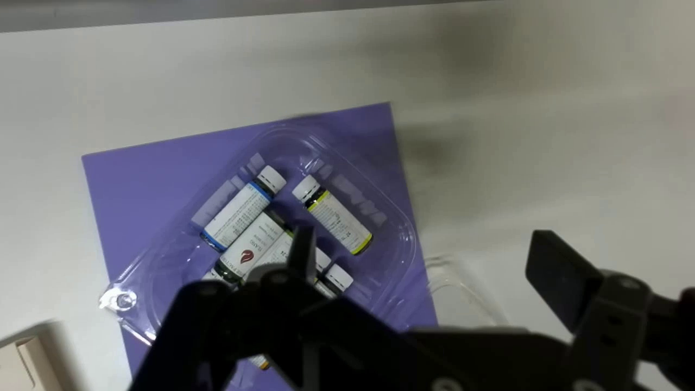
Prompt: Ignore everything else; how wide is the bottle seen at (341, 223)? A rough figure will do.
Response: about 2 centimeters

Prompt: The bottle seen at (341, 223) — how long is it? A rough figure will do.
Response: about 8 centimeters

